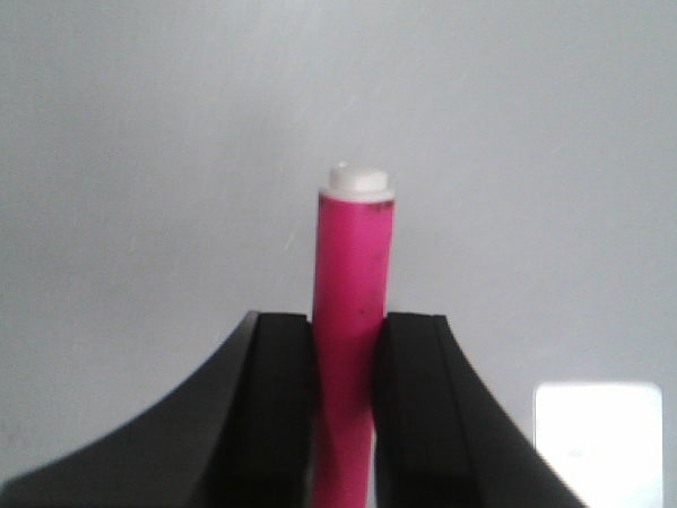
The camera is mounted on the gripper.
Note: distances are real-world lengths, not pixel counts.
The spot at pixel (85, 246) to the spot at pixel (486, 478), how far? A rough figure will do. about 15 cm
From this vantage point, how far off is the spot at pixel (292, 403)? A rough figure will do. about 9 cm
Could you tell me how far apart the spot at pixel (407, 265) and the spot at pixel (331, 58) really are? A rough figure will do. about 7 cm
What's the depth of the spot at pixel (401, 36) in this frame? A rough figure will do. about 17 cm
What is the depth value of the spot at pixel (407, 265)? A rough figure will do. about 18 cm
